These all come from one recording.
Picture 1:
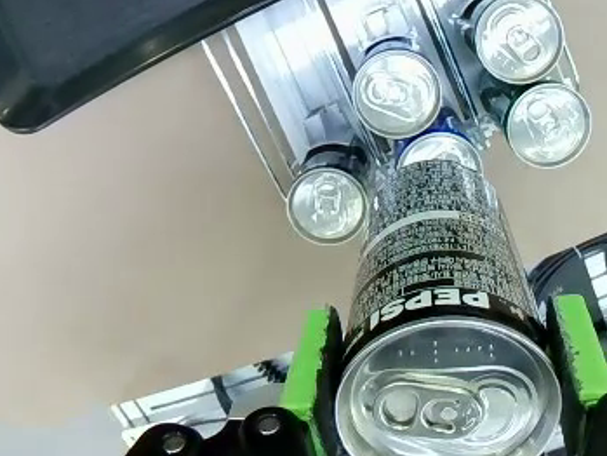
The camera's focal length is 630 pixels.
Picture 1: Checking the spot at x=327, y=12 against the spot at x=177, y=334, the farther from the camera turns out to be the spot at x=177, y=334.
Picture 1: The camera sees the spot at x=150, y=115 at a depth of 52 cm.
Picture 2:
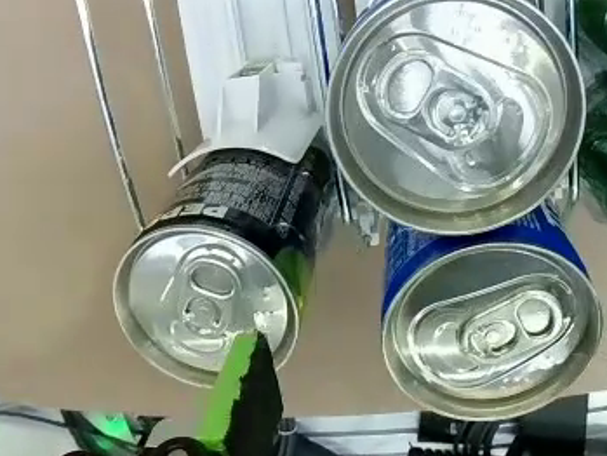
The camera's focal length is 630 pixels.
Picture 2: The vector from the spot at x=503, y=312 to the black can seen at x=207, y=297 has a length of 8 cm.
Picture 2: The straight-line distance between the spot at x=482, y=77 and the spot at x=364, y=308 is 21 cm.
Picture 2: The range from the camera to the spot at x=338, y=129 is 12 cm.
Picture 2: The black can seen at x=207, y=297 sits 16 cm from the camera.
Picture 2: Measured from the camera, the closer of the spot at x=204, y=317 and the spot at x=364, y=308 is the spot at x=204, y=317.
